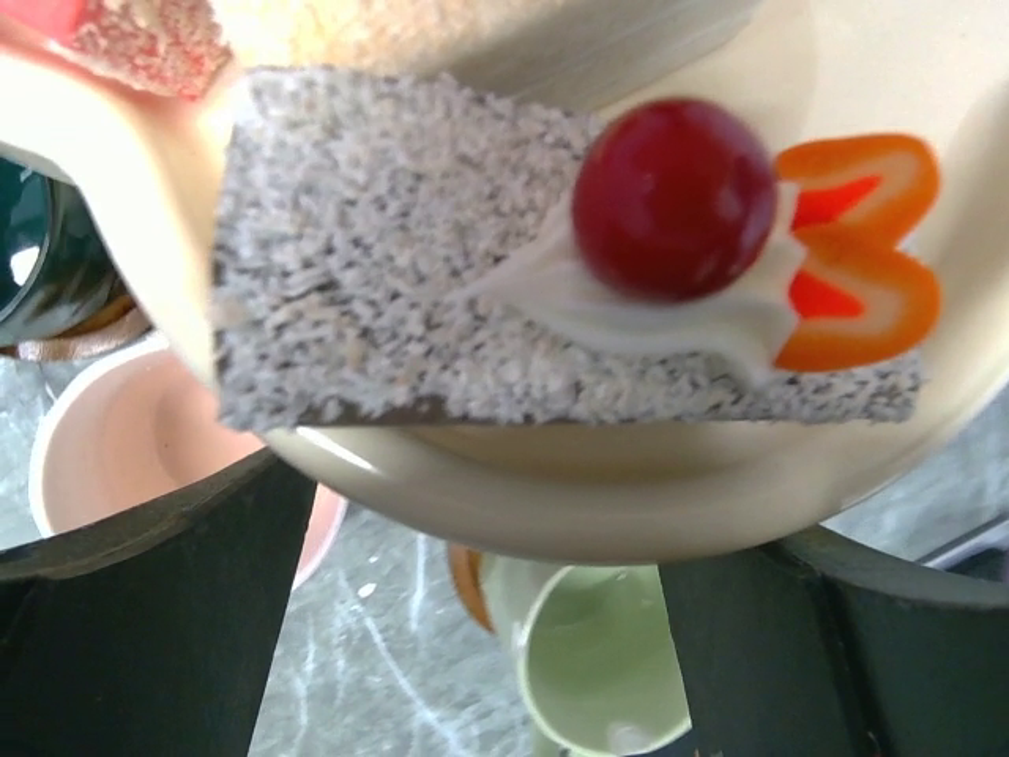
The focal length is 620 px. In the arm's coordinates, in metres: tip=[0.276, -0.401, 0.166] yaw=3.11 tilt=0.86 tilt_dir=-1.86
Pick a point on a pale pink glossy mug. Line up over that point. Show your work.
Pale pink glossy mug: pixel (131, 434)
Spot straight below the gripper: (478, 455)
Error right in the image: about -0.095 m
Error up in the image: about -0.003 m
Image right, in the arm's axes = (cos(yaw), sin(yaw)) = (cos(3.11), sin(3.11)) = (-1.000, 0.032)
Image up, in the arm's axes = (-sin(yaw), cos(yaw)) = (-0.032, -1.000)
Move = error right * image right + error up * image up = -0.095 * (-1.000, 0.032) + (-0.003) * (-0.032, -1.000) = (0.095, 0.000) m
Goal = tip + move = (0.276, -0.401) + (0.095, 0.000) = (0.371, -0.401) m
Distance to move = sqrt(0.095^2 + 0.000^2) = 0.095 m
Lined up already (within 0.02 m)? 0.095 >= 0.02, so no
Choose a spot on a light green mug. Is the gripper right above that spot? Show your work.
Light green mug: pixel (584, 631)
Spot straight below the gripper: (478, 455)
Error right in the image: about 0.086 m
Error up in the image: about -0.112 m
Image right, in the arm's axes = (cos(yaw), sin(yaw)) = (cos(3.11), sin(3.11)) = (-1.000, 0.032)
Image up, in the arm's axes = (-sin(yaw), cos(yaw)) = (-0.032, -1.000)
Move = error right * image right + error up * image up = 0.086 * (-1.000, 0.032) + (-0.112) * (-0.032, -1.000) = (-0.082, 0.115) m
Goal = tip + move = (0.276, -0.401) + (-0.082, 0.115) = (0.194, -0.286) m
Distance to move = sqrt((-0.082)^2 + 0.115^2) = 0.141 m
Lined up (within 0.02 m)? 0.141 >= 0.02, so no
